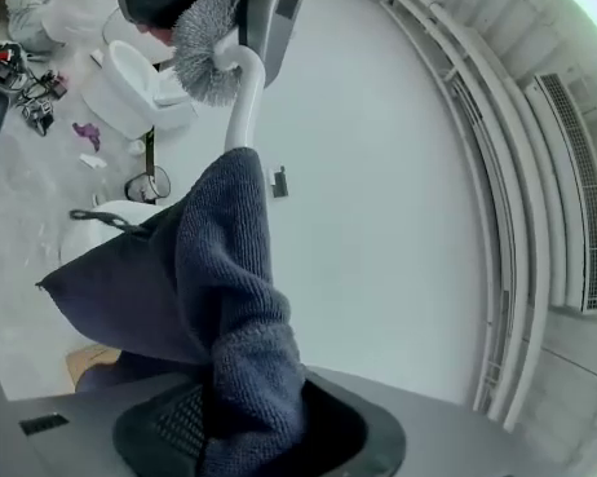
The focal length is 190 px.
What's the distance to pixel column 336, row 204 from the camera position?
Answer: about 4.2 feet
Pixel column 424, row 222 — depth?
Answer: about 4.2 feet
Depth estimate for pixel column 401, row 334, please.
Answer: about 3.9 feet
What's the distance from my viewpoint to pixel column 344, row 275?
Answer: about 4.0 feet
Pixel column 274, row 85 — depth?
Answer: about 4.4 feet
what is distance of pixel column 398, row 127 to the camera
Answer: about 4.4 feet
